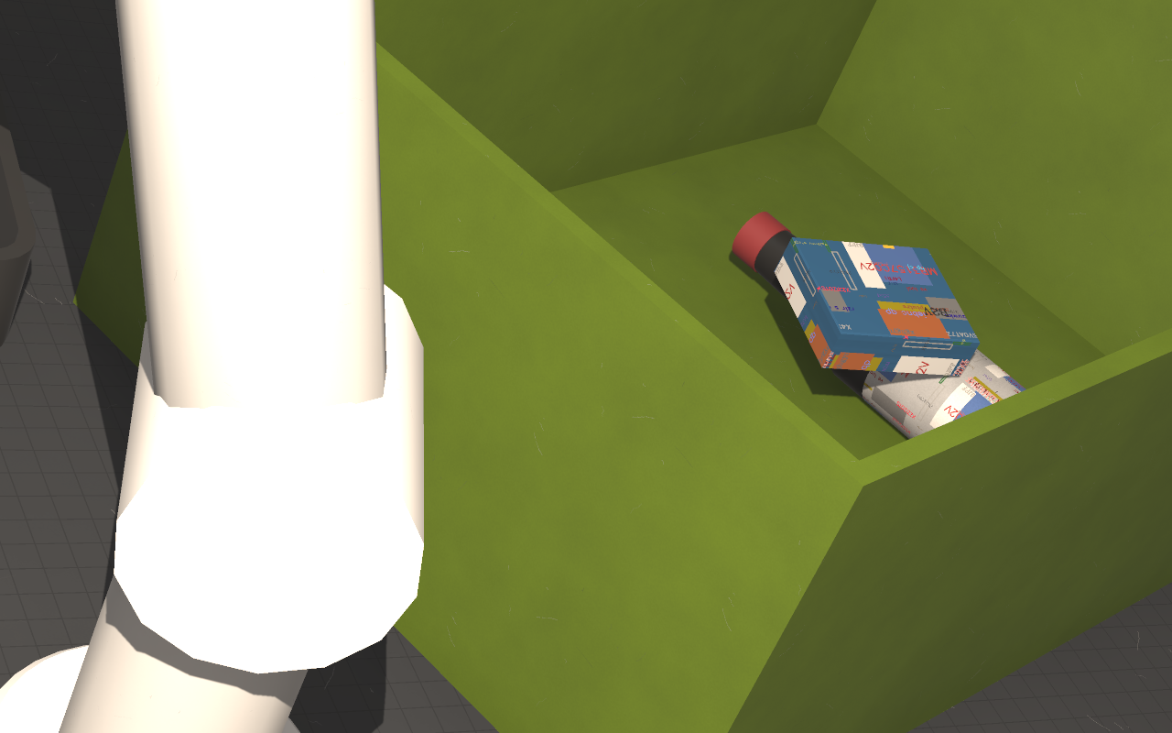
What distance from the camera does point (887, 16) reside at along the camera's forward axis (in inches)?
63.82

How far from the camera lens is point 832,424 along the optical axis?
1403 mm

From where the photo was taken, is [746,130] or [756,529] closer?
[756,529]

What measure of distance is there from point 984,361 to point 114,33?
51.1cm

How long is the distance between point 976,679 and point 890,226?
42.2 centimetres

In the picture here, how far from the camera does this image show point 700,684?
3.410ft

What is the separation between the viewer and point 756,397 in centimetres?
98.9

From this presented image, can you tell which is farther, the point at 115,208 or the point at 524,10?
the point at 524,10

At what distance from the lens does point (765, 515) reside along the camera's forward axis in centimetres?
99.9

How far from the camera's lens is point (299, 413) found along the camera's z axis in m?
0.844

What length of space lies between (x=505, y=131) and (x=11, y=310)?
32.4 cm

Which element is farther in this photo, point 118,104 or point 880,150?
point 880,150

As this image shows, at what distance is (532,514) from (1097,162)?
0.596 m

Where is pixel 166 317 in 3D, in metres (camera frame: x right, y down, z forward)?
(-0.134, -0.016, 0.838)

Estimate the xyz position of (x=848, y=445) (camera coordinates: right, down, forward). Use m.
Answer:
(0.139, 0.042, 1.392)

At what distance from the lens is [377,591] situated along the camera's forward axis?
0.871m

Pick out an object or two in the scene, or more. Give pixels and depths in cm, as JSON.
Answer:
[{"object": "box", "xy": [875, 307], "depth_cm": 134.9}]

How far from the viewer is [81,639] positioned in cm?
107.6
